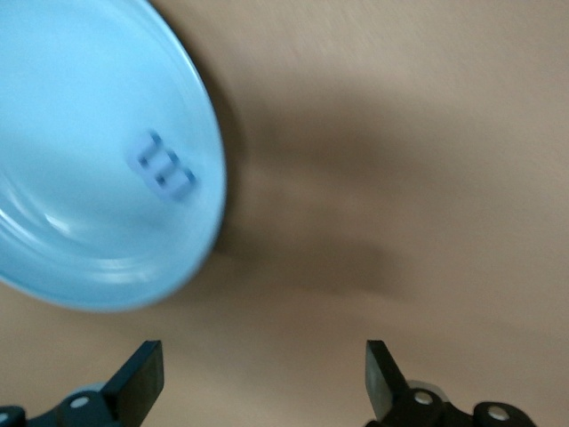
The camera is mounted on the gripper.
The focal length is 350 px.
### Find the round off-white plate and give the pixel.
I can't spot any round off-white plate.

### If I'm looking through this camera, how far away is point (172, 34)? [m] Tell me briefly.
The distance between the lens and point (172, 34) is 0.150 metres.

